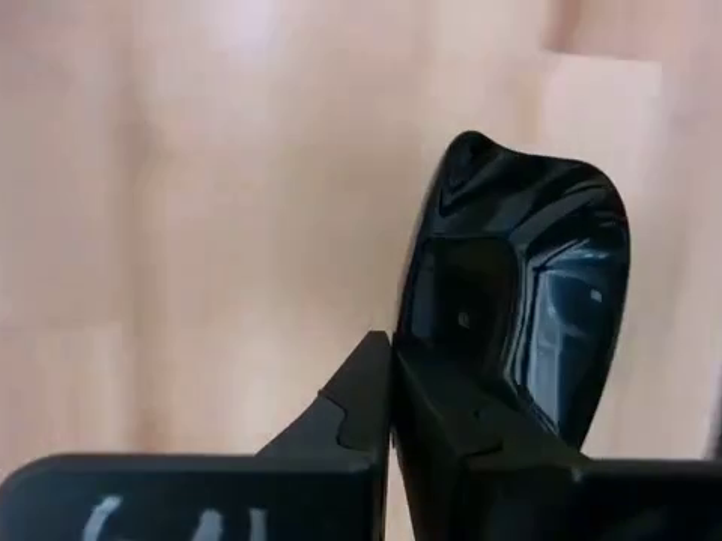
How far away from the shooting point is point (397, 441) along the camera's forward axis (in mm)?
92

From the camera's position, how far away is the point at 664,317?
182 mm

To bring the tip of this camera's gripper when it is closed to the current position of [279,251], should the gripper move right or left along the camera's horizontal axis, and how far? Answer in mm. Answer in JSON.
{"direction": "left", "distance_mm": 33}

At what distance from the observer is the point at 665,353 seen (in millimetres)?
185

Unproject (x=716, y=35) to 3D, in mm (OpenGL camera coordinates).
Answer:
(118, 78, -163)

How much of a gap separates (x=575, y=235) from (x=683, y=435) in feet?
0.416

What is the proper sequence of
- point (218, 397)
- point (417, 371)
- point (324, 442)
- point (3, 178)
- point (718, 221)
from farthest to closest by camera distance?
point (718, 221) → point (218, 397) → point (3, 178) → point (417, 371) → point (324, 442)

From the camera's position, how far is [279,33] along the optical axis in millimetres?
137

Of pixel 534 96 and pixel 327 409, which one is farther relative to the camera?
pixel 534 96

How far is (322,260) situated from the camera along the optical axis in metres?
0.152

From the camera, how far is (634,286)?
17.6 cm

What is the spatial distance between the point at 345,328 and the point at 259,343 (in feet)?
0.091

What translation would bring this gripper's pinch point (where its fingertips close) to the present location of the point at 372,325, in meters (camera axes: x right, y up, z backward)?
(-0.004, 0.002, -0.050)

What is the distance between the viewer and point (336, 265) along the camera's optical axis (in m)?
0.153

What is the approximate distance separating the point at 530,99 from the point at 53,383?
17.1cm

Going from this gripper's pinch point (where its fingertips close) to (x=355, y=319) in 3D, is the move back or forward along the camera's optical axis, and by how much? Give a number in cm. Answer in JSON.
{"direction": "forward", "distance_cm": 4.8}

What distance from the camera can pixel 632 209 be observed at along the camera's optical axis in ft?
0.557

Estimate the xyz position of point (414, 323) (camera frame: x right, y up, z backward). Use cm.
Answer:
(1.2, -1.2, -11.4)

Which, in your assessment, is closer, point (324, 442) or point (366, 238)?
point (324, 442)

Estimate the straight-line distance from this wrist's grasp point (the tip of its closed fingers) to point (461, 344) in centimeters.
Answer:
1.8

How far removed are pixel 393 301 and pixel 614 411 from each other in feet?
0.327

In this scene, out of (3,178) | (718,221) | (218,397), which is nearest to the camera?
(3,178)

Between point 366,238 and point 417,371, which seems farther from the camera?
point 366,238

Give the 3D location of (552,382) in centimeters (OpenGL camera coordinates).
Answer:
(5.1, -3.0, -12.9)

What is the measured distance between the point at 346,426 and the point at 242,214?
0.094 m

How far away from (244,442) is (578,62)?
0.163m

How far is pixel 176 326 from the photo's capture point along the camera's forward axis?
0.482 ft
